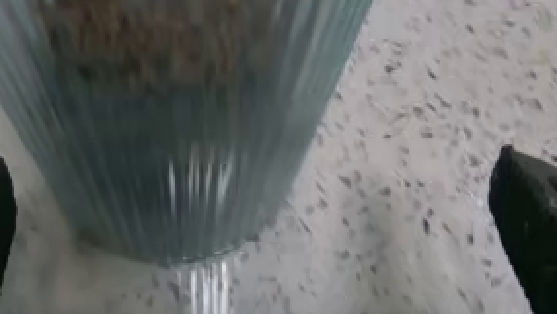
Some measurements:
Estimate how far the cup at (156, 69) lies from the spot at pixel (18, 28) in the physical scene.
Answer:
0.020 m.
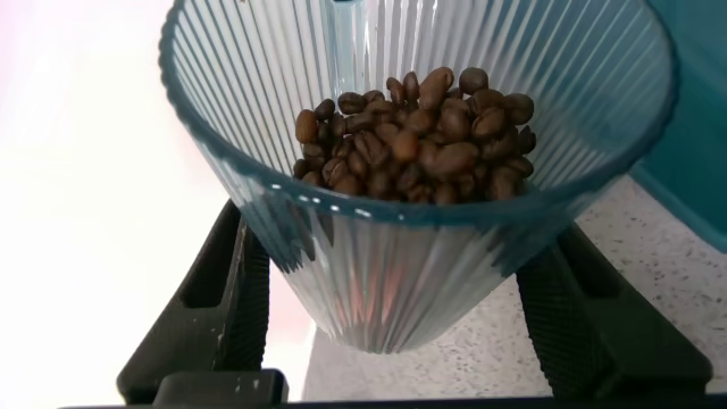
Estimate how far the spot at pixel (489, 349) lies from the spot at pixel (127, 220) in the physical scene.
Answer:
0.349 m.
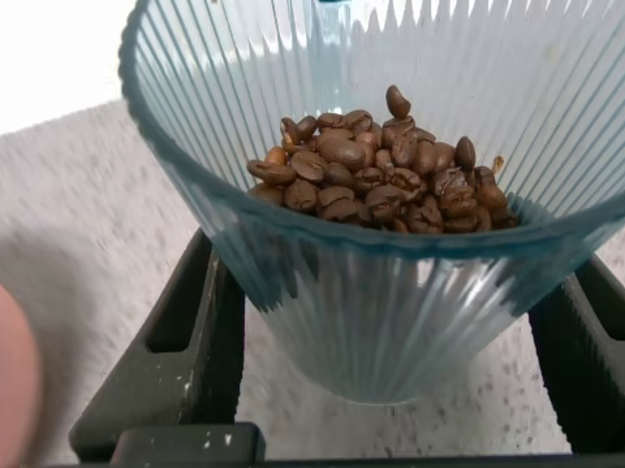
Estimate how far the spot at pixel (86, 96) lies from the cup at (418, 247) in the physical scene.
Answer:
0.335 m.
